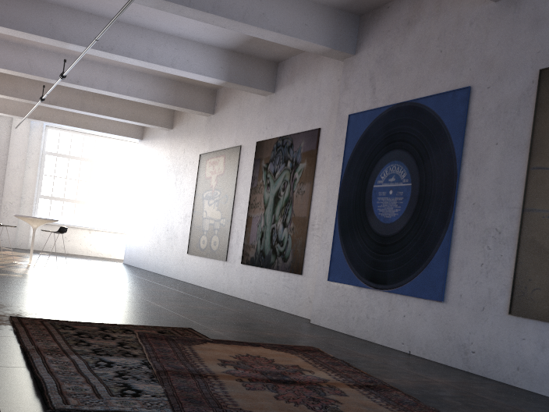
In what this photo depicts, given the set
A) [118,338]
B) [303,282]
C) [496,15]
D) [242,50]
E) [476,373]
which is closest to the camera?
[118,338]

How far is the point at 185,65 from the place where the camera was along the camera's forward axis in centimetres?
1097

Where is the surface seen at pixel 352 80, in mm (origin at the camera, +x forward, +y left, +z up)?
(8876, -986, 1584)

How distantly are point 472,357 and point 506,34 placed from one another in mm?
2977

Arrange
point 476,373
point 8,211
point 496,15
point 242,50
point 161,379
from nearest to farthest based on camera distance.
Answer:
point 161,379, point 476,373, point 496,15, point 242,50, point 8,211

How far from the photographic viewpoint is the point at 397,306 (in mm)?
7279

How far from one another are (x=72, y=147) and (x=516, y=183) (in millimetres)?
17772

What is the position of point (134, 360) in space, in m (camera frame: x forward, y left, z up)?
(4.60, 0.94, -1.03)

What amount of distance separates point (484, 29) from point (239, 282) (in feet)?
21.4

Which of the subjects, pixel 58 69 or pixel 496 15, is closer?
pixel 496 15

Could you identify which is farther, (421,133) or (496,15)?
(421,133)

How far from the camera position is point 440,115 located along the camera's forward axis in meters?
7.09

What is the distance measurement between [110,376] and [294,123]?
23.7 feet

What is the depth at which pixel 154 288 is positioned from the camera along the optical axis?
11.6m

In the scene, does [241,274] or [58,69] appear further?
[58,69]

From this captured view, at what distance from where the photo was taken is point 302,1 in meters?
8.60

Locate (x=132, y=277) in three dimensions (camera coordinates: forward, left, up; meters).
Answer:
(13.74, 2.82, -1.42)

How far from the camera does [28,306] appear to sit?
7037mm

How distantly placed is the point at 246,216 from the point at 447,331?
590 cm

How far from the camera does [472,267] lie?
6319 millimetres

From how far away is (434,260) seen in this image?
6817mm

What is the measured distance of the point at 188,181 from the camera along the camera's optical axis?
15.2 meters

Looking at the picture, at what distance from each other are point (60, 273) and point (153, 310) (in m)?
4.83
